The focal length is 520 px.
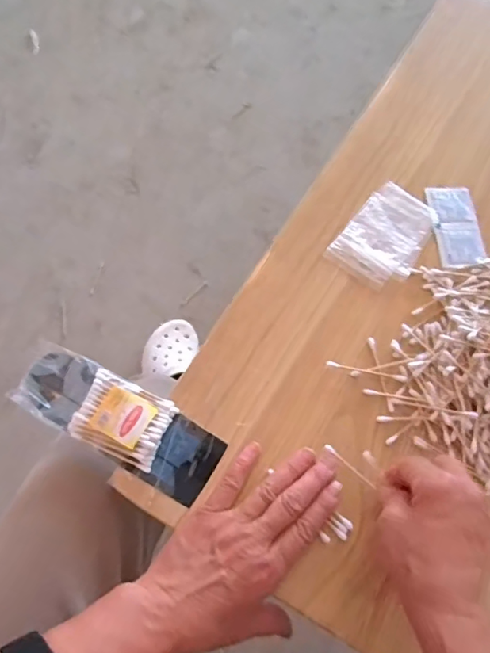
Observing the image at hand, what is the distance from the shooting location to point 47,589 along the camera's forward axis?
0.389 meters

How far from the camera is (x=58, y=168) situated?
1.145 metres

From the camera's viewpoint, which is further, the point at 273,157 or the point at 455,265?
the point at 273,157

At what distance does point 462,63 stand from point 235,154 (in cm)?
63.4

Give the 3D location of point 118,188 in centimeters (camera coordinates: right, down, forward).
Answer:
(-27.6, -30.2, 113.9)

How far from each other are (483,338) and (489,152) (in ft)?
0.832

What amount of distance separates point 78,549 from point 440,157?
1.745 ft

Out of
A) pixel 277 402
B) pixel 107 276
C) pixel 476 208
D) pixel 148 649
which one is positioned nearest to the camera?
pixel 148 649

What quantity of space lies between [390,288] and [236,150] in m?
0.795

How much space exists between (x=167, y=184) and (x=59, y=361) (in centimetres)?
77.4

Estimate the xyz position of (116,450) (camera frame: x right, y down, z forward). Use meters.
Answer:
(-0.103, 0.100, 0.422)

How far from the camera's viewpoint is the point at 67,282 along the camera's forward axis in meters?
1.047

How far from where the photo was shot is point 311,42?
4.643ft

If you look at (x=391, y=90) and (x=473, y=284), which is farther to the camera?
(x=391, y=90)

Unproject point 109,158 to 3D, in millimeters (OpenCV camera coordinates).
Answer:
(-301, -375, 1163)

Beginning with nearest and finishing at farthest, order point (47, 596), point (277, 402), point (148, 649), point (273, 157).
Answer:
point (148, 649), point (47, 596), point (277, 402), point (273, 157)

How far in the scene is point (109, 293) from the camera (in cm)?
105.1

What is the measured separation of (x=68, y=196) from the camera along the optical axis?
1.120 m

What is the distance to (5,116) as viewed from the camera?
3.843ft

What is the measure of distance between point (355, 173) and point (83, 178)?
76.4 centimetres

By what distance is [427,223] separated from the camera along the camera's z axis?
54.2cm

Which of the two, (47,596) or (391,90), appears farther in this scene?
(391,90)

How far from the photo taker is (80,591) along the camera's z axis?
393mm
